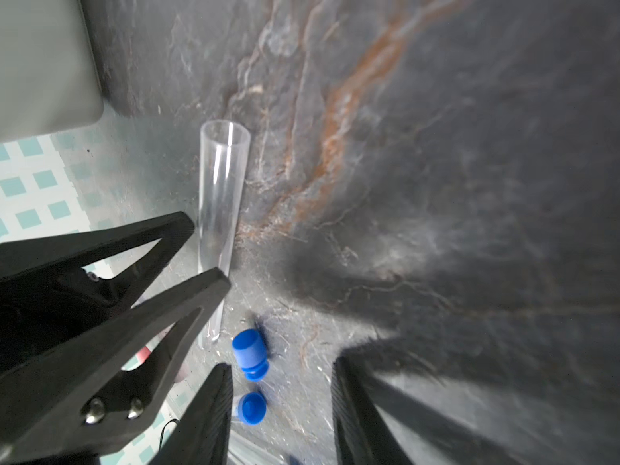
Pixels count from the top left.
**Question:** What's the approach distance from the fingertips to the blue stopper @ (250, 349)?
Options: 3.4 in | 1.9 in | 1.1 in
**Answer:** 1.1 in

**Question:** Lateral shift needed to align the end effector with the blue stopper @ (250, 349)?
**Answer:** left by 0.6 in

